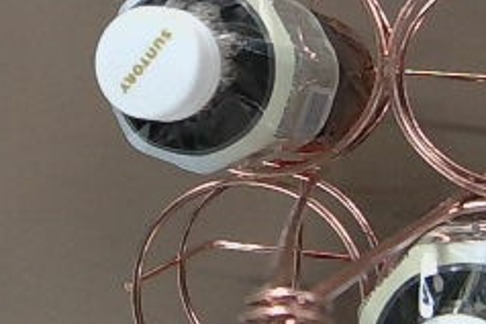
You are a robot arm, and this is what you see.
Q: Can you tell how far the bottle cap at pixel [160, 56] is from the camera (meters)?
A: 0.273 m
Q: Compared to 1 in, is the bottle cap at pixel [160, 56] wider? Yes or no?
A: yes
